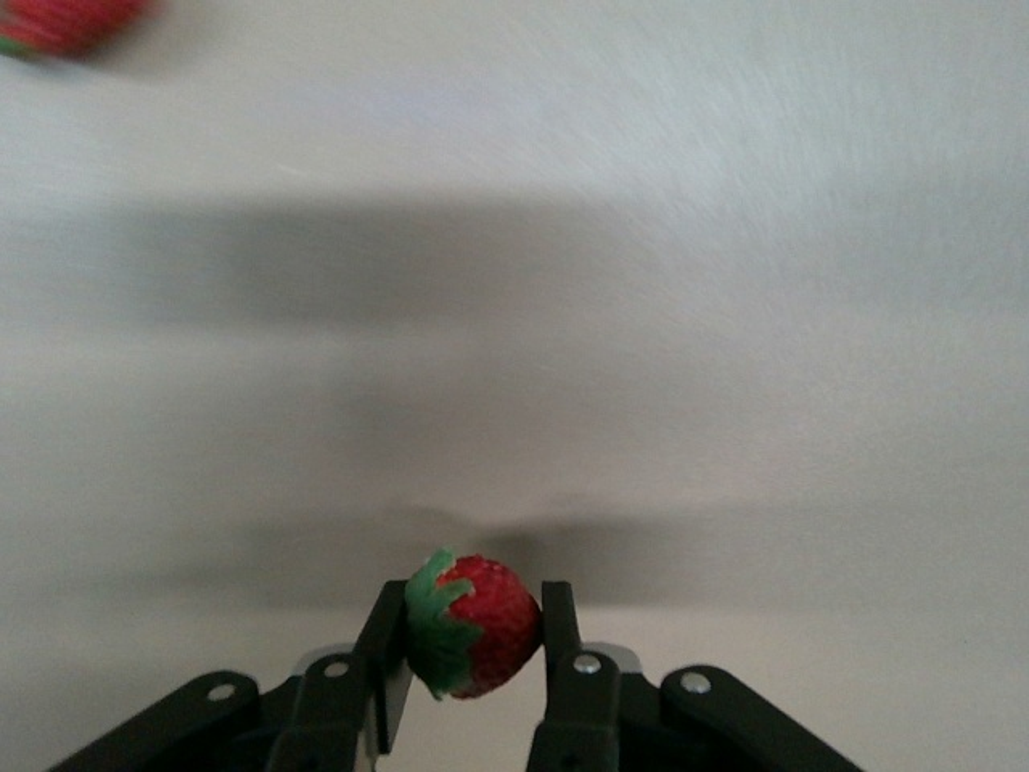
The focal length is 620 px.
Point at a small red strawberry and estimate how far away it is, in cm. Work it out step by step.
Position in the image: (471, 626)
Edges: (469, 555), (477, 697)
Span in the image = √((477 − 469)² + (697 − 555)²) = 142 px
True span ≈ 3.0 cm
Distance = focal length × true span / span in the image = 620 × 3.0 / 142 = 13.1 cm
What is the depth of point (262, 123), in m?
0.140
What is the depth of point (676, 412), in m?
0.159
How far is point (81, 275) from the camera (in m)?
0.151
